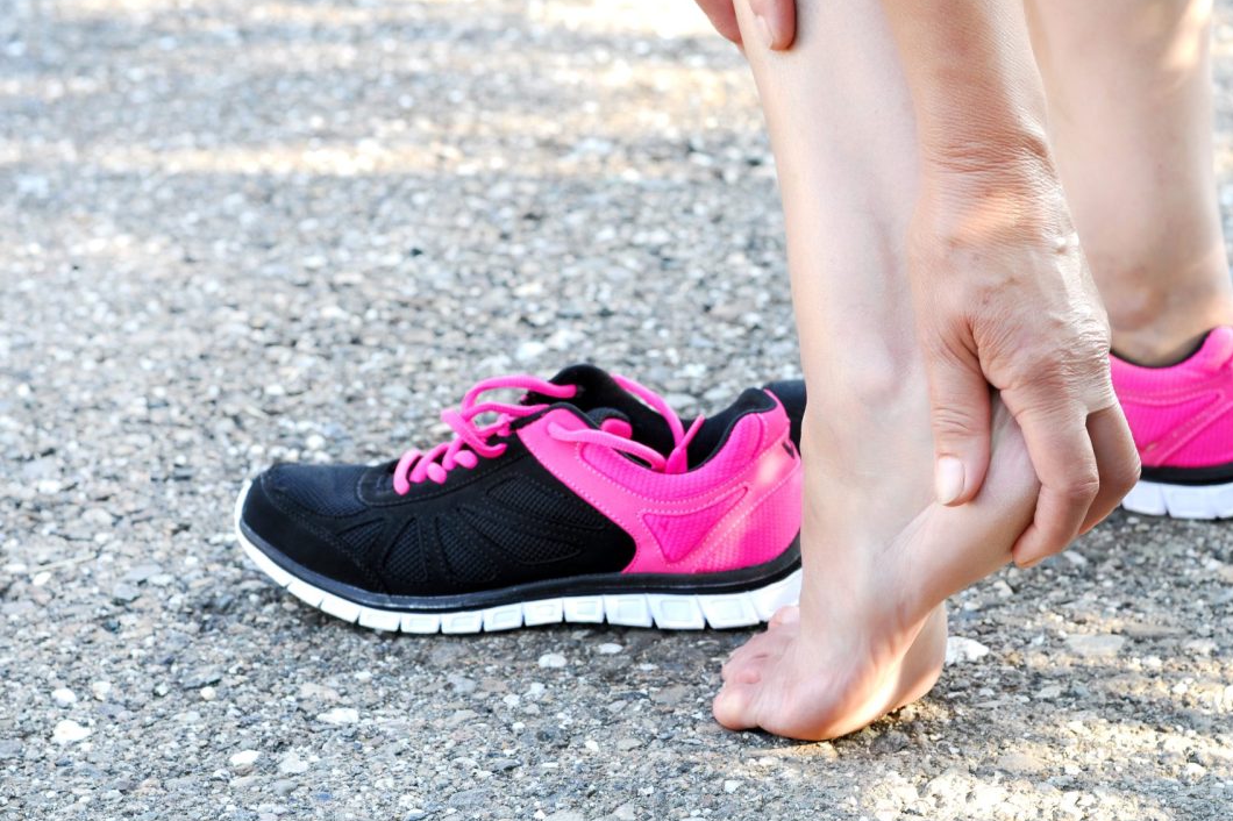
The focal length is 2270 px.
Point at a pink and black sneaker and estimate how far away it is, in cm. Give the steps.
Pixel: (547, 515)
Edges: (242, 541), (798, 494)
Apparent size = sqrt((798 - 242)^2 + (541 - 494)^2) = 558 px
Actual size ≈ 25.2 cm
Depth = focal length * actual size / apparent size = 2270 * 25.2 / 558 = 102.5 cm
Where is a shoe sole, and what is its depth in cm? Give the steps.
Pixel: (539, 608)
Edges: (250, 557), (798, 599)
Apparent size = sqrt((798 - 250)^2 + (599 - 557)^2) = 550 px
Actual size ≈ 24.8 cm
Depth = focal length * actual size / apparent size = 2270 * 24.8 / 550 = 102.4 cm
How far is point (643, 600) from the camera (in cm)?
102.3
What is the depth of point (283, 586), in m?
1.048
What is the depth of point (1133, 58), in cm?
104.7
